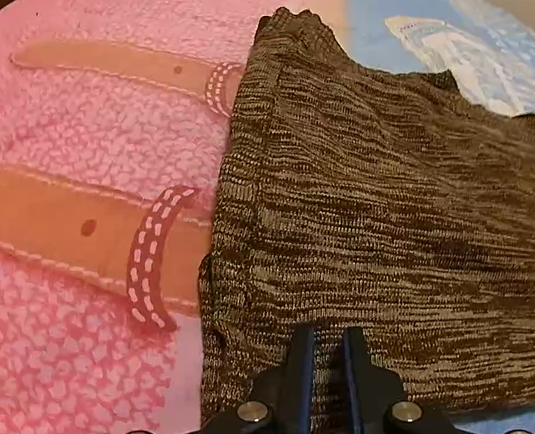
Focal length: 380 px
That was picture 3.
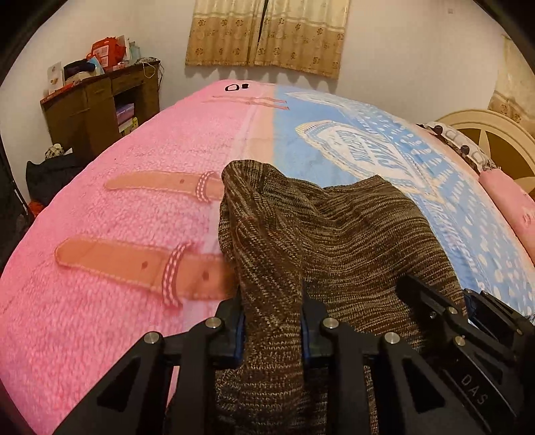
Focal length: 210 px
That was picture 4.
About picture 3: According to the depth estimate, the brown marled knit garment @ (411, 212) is 152 mm from the camera.
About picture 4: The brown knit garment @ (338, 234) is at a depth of 162 mm.
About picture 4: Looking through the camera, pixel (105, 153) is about 271 mm away.
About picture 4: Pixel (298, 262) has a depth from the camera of 105 mm.
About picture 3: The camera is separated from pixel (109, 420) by 88 mm.
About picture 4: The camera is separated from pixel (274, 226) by 119 mm.
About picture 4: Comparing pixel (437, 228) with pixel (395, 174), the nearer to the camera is pixel (437, 228).
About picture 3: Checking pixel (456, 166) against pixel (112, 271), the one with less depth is pixel (112, 271).
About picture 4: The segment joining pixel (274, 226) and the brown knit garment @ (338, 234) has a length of 69 mm.
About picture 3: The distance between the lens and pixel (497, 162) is 199 mm.
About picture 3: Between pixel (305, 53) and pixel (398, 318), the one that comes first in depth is pixel (398, 318).
